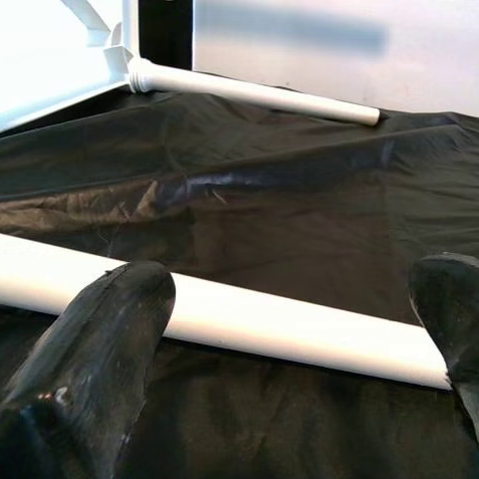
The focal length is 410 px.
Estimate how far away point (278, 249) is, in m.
0.26
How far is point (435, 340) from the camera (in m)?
0.09
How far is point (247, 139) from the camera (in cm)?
45.1
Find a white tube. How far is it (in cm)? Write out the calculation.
Pixel: (150, 75)
Endpoints: (129, 73), (378, 109)
Apparent size = √((378 − 129)² + (109 − 73)²) = 252 px
Physical size ≈ 33.2 cm
Depth = focal length × physical size / apparent size = 410 × 33.2 / 252 = 54.0 cm
